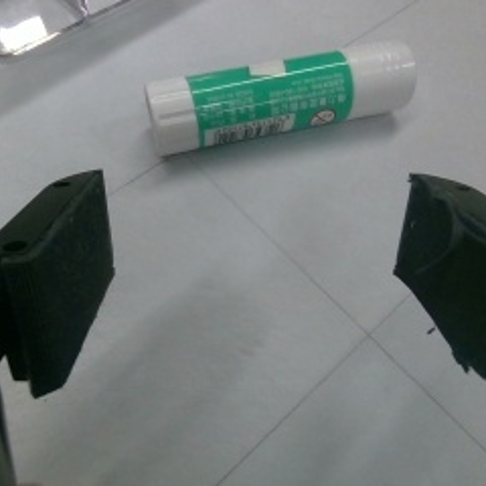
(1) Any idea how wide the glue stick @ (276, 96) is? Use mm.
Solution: 23 millimetres
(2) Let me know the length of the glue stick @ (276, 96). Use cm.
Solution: 9.6 centimetres
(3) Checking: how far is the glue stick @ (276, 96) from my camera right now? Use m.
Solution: 0.150 metres
